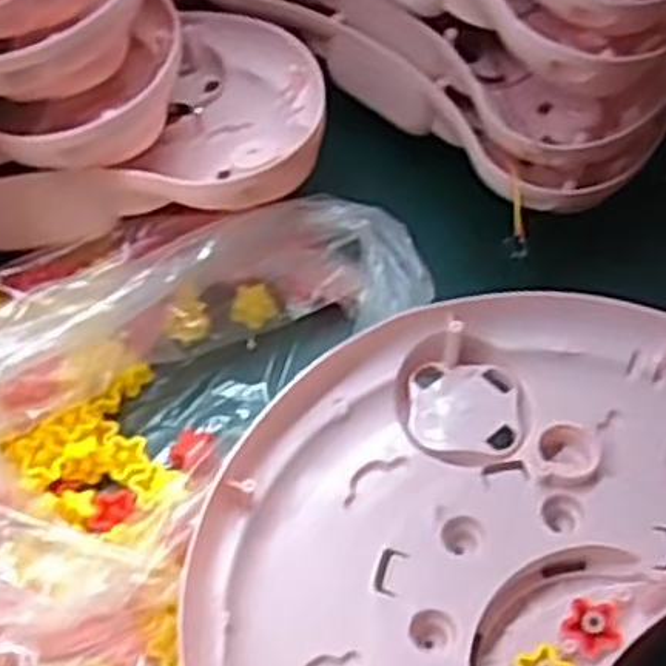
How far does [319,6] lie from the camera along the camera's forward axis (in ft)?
2.211

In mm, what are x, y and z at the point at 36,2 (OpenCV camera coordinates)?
(-141, -156, 473)

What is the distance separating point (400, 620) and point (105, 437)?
18.7 centimetres

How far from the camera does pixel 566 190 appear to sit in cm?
56.3

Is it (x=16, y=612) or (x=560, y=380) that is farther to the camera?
(x=560, y=380)

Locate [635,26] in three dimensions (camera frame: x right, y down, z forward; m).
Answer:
(0.165, -0.165, 0.555)

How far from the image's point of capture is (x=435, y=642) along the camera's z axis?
437 mm

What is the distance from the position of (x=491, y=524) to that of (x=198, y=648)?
0.502 ft

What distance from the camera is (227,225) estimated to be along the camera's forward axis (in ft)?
1.766

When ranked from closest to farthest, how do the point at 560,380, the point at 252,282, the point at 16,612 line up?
1. the point at 16,612
2. the point at 560,380
3. the point at 252,282

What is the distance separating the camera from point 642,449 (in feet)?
1.646

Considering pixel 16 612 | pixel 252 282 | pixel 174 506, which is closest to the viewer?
pixel 16 612

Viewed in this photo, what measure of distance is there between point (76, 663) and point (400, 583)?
0.489 feet

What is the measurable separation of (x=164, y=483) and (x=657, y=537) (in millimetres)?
244

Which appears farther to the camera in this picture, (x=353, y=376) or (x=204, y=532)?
(x=353, y=376)

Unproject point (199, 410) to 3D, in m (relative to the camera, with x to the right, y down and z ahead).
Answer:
(-0.076, 0.044, 0.547)

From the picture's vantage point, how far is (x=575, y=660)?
0.435 m

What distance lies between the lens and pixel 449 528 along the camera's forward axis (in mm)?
467

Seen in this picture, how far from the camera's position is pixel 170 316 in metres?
0.559

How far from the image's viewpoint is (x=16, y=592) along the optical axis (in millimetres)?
406

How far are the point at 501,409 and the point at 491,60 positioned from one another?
22.7cm

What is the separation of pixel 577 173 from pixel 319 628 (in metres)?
0.310

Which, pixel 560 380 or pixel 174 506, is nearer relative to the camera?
pixel 174 506
